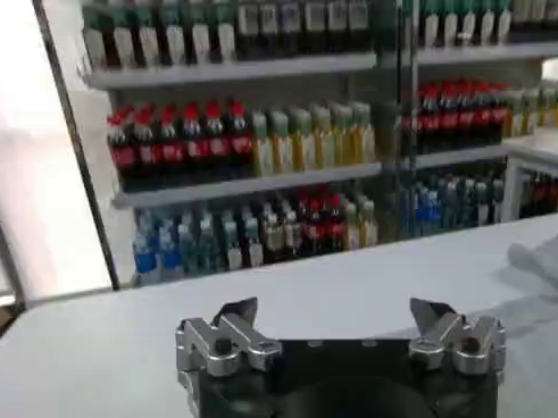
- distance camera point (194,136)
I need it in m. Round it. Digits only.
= 1.2
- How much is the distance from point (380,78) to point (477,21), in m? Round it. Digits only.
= 0.4
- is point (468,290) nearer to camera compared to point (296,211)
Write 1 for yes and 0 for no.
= 1
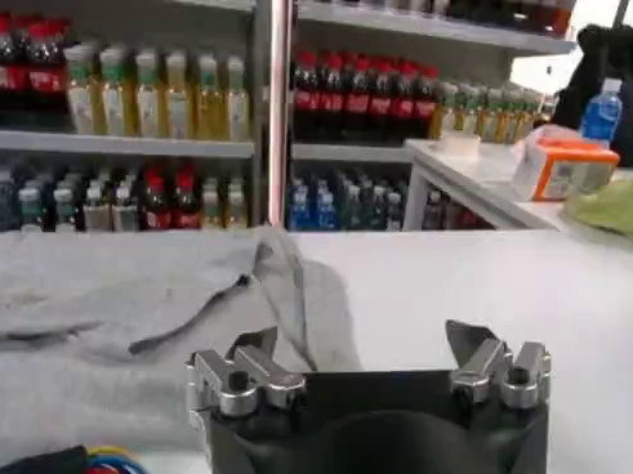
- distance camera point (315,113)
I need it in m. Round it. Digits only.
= 1.2
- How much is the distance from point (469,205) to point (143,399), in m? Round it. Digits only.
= 0.8
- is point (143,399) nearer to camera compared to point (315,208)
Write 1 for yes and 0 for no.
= 1
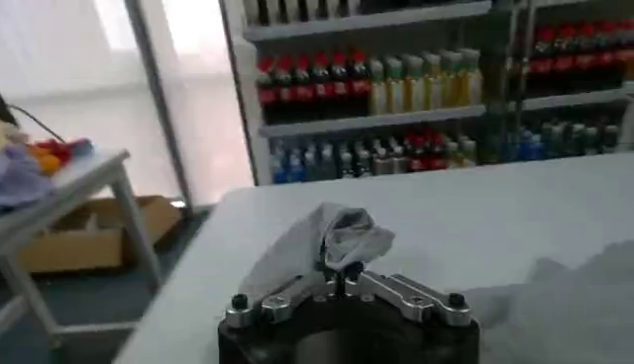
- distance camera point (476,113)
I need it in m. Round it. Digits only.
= 1.3
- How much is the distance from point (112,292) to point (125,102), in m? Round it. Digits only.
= 1.1
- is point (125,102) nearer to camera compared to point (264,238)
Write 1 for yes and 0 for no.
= 0
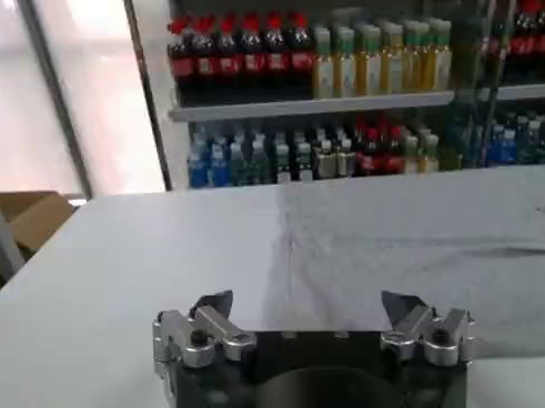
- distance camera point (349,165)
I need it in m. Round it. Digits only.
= 1.2
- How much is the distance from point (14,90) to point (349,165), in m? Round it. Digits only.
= 1.6
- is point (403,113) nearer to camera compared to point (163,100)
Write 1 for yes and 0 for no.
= 0
